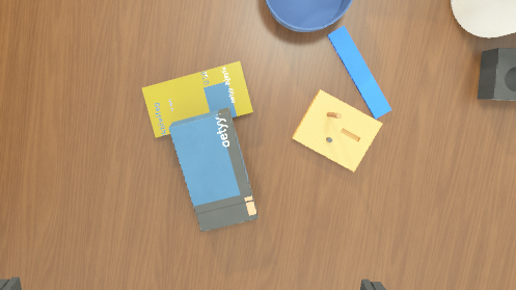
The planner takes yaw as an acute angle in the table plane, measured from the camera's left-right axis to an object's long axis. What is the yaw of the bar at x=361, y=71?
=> around 60 deg
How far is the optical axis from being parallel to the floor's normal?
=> around 6 deg
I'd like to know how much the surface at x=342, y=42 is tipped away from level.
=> around 0 deg
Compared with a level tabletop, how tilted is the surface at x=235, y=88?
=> around 0 deg
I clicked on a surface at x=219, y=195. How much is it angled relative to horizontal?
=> around 10 deg
